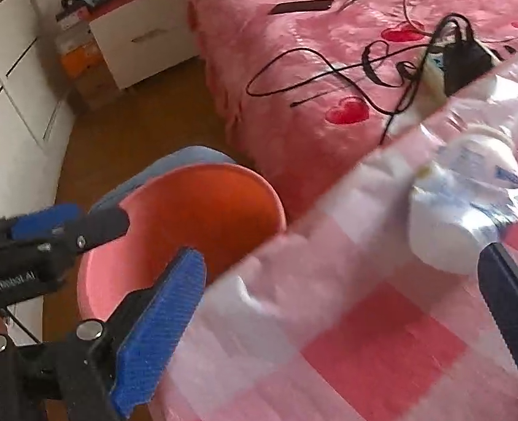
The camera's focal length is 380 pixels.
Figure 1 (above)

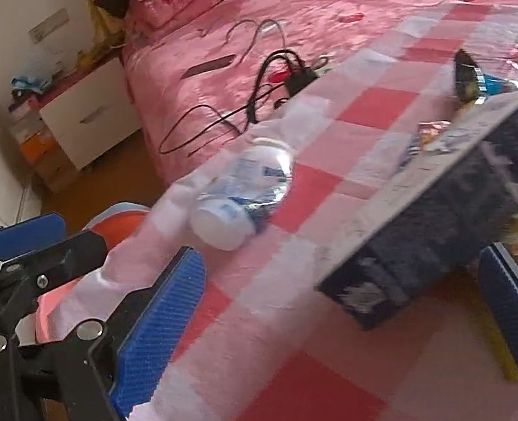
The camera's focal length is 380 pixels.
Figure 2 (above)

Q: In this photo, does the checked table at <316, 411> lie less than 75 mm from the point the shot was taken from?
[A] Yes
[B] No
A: B
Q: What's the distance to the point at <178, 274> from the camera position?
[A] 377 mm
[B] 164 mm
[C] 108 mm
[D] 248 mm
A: C
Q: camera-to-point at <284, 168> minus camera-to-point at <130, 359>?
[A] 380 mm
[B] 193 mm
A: B
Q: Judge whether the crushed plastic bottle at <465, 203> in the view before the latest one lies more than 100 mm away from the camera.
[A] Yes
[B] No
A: A
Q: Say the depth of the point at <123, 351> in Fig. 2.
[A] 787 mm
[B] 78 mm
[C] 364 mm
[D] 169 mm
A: B
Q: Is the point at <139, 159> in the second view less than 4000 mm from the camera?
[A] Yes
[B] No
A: A
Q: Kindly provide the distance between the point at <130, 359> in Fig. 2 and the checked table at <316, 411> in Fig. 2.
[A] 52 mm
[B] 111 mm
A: B
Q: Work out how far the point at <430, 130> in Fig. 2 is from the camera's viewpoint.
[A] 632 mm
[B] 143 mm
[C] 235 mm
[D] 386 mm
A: C
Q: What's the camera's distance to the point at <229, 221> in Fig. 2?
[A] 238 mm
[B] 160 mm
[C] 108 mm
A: A
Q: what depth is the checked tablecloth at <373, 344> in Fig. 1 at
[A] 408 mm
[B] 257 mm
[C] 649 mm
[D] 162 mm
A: D
